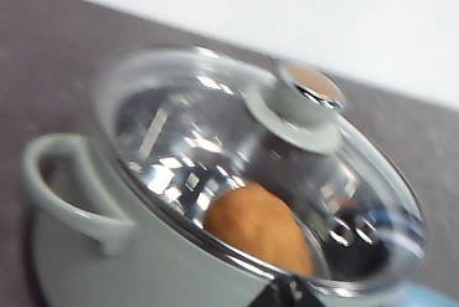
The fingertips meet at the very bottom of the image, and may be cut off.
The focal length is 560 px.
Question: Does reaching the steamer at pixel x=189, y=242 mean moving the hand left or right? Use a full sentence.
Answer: Compared with the jaws, the steamer at pixel x=189, y=242 is off to the left.

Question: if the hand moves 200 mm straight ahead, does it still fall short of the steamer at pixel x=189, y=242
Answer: nope

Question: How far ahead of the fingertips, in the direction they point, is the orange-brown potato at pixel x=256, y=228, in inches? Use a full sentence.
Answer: For the fingertips to be even with the orange-brown potato at pixel x=256, y=228, the arm must advance 8.7 in.

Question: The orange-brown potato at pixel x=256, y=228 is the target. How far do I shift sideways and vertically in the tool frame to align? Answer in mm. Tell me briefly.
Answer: The gripper should go 20 mm left and 87 mm down.

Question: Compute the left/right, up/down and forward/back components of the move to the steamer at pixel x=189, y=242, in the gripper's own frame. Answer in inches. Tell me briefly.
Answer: It's 1.8 in left, 2.0 in down and 5.1 in forward.

